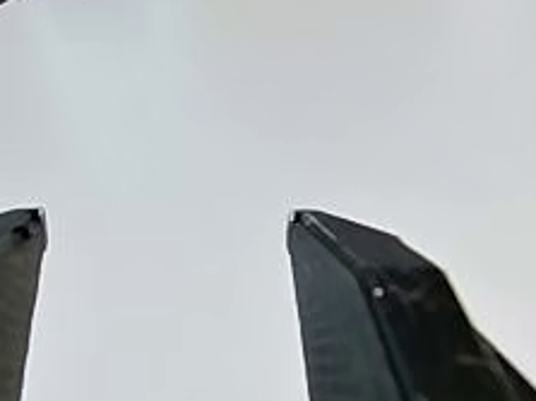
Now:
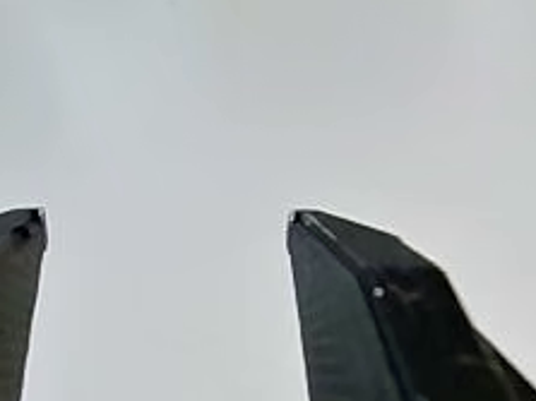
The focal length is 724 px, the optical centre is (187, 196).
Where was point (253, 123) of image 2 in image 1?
[275, 177]
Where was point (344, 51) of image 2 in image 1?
[363, 104]
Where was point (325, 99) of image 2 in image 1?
[346, 154]
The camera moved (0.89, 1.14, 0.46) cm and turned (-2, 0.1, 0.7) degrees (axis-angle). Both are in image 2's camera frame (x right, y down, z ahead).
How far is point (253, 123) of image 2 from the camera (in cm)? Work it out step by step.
Same point in image 1: (275, 177)
Lens distortion: small
With the camera's turn undone = (275, 177) rotated by (2, -0.1, -0.7) degrees = (273, 151)
Parallax in y = 151 - 123 = 28 px
Pixels from centre = 151 - 196 = -45 px
Depth = (focal length * move down - pixels from centre * move ahead) / parallax = (724 * 1.14 - (-45) * 0.46) / 28 = (825.36 - (-20.7)) / 28 = 846.06 / 28 = 30.2 cm
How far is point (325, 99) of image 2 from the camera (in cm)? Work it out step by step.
Same point in image 1: (346, 154)
Lens distortion: small
With the camera's turn undone = (346, 154) rotated by (2, -0.1, -0.7) degrees = (344, 127)
Parallax in y = 127 - 99 = 28 px
Pixels from centre = 127 - 196 = -69 px
Depth = (focal length * move down - pixels from centre * move ahead) / parallax = (724 * 1.14 - (-69) * 0.46) / 28 = (825.36 - (-31.74)) / 28 = 857.1 / 28 = 30.6 cm
